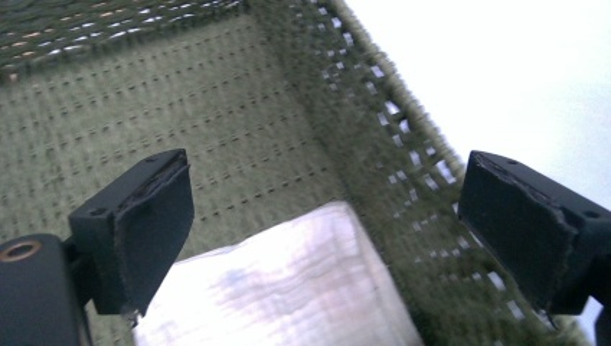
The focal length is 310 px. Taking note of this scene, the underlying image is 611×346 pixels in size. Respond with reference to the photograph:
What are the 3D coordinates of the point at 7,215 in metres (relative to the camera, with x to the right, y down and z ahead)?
(-0.208, 0.030, 0.217)

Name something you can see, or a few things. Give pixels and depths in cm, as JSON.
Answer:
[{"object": "basket wall", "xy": [373, 166], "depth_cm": 17.3}, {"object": "cloth", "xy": [288, 284], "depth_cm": 17.8}]

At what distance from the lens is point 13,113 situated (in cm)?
24.7

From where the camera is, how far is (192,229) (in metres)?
0.216

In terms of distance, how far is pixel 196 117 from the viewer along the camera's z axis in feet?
0.820

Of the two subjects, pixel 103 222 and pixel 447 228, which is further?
pixel 447 228

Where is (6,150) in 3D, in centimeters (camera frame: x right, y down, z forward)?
(-22.6, -1.7, 23.5)

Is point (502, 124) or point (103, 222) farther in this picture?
point (502, 124)

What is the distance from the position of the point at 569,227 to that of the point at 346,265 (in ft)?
0.432

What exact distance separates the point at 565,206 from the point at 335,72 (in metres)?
0.133

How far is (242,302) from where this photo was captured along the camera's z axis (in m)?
0.176

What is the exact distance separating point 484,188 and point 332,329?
0.128 m

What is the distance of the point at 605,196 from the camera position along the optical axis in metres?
0.238

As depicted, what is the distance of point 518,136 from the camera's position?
0.841 feet

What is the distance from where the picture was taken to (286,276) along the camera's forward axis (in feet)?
0.588

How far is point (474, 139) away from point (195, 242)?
0.230 meters

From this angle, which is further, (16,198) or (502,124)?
(502,124)

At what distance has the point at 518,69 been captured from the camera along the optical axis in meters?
0.282
